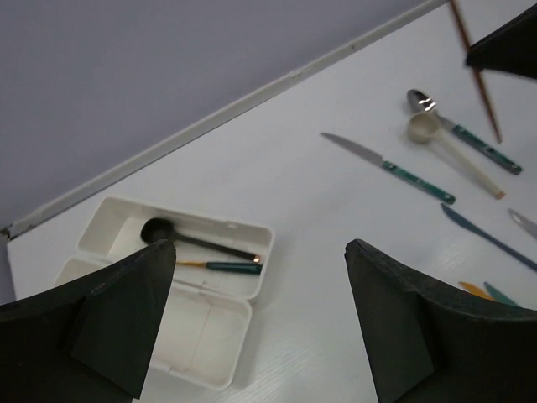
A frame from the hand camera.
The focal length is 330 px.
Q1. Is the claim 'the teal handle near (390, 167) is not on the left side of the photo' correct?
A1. yes

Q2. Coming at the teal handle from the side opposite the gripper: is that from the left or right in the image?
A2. right

